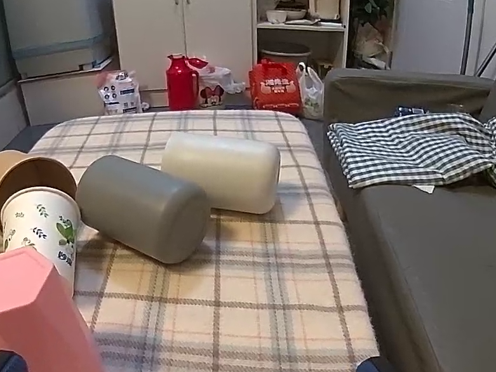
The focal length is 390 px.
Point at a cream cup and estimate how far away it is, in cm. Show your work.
Location: (221, 169)
Endpoints: (161, 164), (278, 180)
Apparent span = √((278 - 161)² + (180 - 164)²) = 118 px
True span ≈ 10.7 cm
Depth = focal length · true span / apparent span = 390 · 10.7 / 118 = 35.4 cm
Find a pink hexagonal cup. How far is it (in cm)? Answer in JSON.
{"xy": [35, 333], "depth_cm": 18.7}
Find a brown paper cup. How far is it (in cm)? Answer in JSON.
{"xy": [15, 182], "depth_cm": 31.7}
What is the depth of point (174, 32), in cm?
174.8
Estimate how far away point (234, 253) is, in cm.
33.5
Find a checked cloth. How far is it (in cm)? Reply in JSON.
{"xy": [427, 150], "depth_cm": 80.1}
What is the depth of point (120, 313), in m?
0.291
